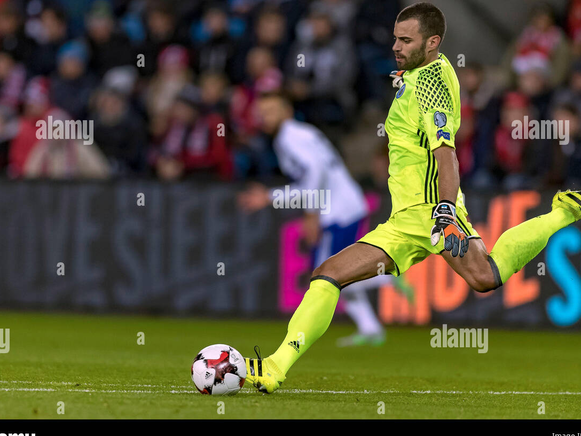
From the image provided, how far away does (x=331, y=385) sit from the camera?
852cm

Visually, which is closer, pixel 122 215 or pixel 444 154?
pixel 444 154

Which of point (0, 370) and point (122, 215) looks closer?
point (0, 370)

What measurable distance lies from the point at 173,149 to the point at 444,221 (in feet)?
28.7

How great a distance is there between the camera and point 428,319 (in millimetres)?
13925

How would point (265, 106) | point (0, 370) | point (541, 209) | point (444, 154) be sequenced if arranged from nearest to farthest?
point (444, 154), point (0, 370), point (265, 106), point (541, 209)

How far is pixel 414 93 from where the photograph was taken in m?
7.45

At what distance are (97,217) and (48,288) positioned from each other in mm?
1065

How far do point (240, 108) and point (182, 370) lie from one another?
7.05 meters

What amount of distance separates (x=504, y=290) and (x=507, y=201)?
102 centimetres

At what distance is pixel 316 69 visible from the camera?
15.7 meters

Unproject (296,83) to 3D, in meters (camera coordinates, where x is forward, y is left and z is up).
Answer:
(15.74, -0.08, 1.76)

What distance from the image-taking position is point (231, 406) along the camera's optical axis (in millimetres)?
6931

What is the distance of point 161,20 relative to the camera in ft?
55.8

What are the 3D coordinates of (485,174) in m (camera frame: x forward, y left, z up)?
(14.65, -2.37, 0.52)

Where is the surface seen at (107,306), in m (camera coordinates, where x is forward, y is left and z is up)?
(14.69, 2.22, -1.08)

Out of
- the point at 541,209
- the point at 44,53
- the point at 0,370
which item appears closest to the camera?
the point at 0,370

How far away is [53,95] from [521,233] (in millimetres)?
10575

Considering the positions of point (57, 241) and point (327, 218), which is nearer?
point (327, 218)

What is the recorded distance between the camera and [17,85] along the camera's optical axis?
17.4 meters

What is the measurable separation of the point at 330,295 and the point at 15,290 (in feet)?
27.1

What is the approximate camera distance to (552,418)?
6.86 m

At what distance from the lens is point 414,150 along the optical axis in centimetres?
762
